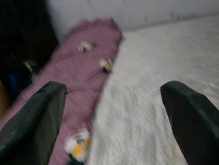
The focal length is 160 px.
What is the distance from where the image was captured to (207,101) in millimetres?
73

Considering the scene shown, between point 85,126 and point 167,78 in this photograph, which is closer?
point 85,126

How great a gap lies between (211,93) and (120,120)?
1.041ft

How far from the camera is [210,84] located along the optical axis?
0.574m

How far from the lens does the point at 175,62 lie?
73.2 cm

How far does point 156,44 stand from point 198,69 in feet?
1.066

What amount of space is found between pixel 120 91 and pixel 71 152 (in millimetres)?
303

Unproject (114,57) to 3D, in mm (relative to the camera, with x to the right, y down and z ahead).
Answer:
(27, -143, 899)

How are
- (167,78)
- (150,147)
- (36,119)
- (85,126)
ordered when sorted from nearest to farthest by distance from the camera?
1. (36,119)
2. (150,147)
3. (85,126)
4. (167,78)

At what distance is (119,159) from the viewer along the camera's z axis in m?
0.440

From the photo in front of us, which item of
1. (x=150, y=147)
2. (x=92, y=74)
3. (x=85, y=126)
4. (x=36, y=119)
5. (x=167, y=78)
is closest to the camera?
(x=36, y=119)

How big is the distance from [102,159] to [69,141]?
0.120 meters

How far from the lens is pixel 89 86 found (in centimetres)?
70.8

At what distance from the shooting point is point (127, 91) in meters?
0.658

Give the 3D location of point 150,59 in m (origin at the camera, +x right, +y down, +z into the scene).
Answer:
(0.207, -0.113, 0.802)

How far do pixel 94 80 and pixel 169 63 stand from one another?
0.361 meters

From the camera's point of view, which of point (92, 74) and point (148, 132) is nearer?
point (148, 132)

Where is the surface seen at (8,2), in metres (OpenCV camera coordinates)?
(-0.594, -0.466, 0.889)

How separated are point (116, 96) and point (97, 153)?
0.243 metres

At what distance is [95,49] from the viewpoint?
1.002m

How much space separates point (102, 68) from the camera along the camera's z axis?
2.620 ft

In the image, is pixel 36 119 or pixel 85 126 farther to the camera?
pixel 85 126

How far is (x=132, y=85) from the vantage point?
0.675 meters
